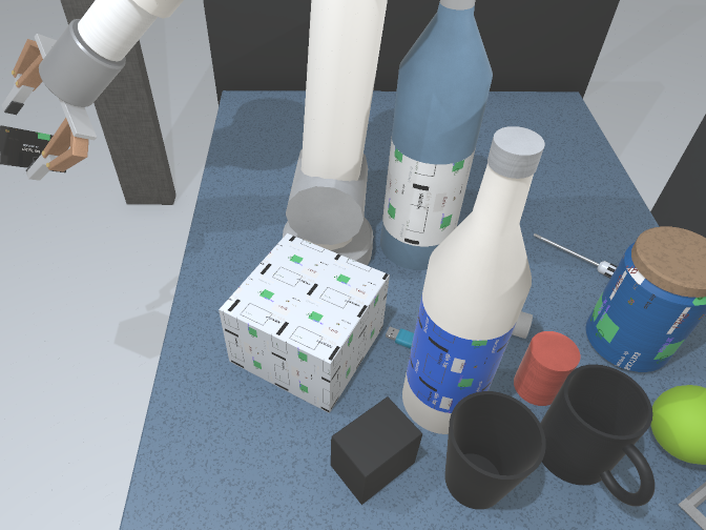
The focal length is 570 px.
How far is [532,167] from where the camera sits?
344 mm

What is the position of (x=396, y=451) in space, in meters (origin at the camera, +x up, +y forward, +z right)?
(-0.152, 0.463, 0.035)

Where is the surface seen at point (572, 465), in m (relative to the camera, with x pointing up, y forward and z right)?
(-0.171, 0.493, 0.186)

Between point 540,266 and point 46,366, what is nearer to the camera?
point 540,266

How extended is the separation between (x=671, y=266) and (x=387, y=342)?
0.27 m

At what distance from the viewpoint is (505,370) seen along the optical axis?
0.59m

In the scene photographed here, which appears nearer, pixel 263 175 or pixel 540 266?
pixel 540 266

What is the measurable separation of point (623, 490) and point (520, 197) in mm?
284

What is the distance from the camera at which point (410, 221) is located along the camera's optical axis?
0.63 metres

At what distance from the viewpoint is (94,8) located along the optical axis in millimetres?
504

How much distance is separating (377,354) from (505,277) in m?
0.23

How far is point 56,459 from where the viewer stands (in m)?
1.34

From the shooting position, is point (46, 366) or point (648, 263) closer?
point (648, 263)

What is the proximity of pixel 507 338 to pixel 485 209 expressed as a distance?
0.407 ft

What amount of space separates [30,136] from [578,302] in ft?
2.07

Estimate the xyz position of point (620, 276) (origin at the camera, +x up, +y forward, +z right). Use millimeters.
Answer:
(-10, 552, 254)

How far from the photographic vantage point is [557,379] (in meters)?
0.53

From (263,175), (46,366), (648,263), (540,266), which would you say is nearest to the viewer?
(648,263)

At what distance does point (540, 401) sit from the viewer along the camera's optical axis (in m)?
0.56

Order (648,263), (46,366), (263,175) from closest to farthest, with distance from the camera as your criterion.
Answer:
(648,263)
(263,175)
(46,366)

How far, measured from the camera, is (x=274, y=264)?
55.9 centimetres

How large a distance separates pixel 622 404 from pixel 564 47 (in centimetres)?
63.9

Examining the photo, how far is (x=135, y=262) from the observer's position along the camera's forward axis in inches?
70.45
